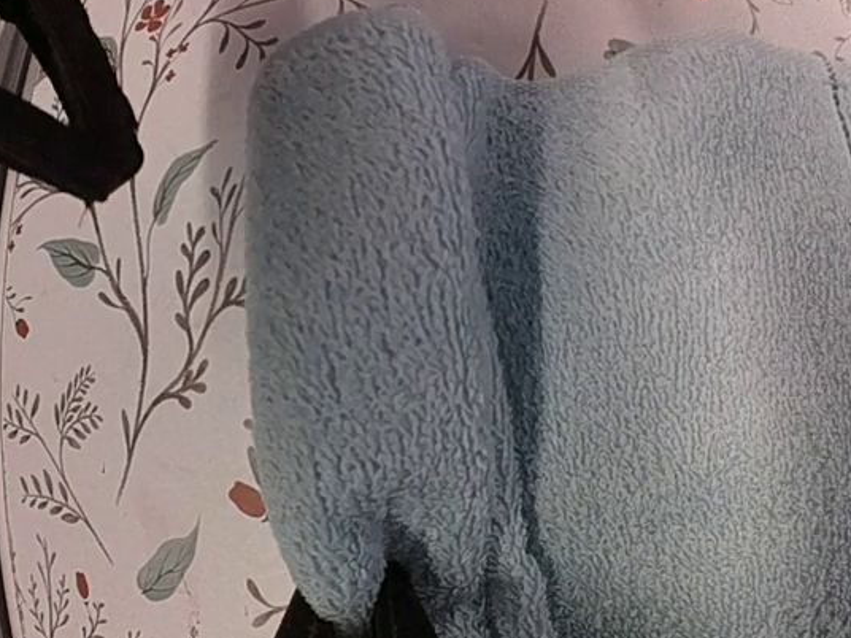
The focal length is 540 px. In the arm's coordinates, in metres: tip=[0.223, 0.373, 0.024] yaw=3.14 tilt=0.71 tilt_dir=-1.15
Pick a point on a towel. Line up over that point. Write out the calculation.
Towel: pixel (553, 310)
Spot straight below the gripper: (383, 567)
Offset right in the picture ~ 0.038 m
Offset up in the picture ~ 0.051 m
Picture right, in the arm's axes = (cos(yaw), sin(yaw)) = (cos(3.14), sin(3.14)) = (-1.000, 0.002)
Picture up, in the arm's axes = (-sin(yaw), cos(yaw)) = (-0.002, -1.000)
Move = offset right * picture right + offset up * picture up = 0.038 * (-1.000, 0.002) + 0.051 * (-0.002, -1.000) = (-0.038, -0.051) m
New position = tip + move = (0.223, 0.373) + (-0.038, -0.051) = (0.185, 0.322) m
Length of the move = sqrt((-0.038)**2 + (-0.051)**2) = 0.064 m
Already lined up (within 0.02 m)? 0.064 >= 0.02, so no
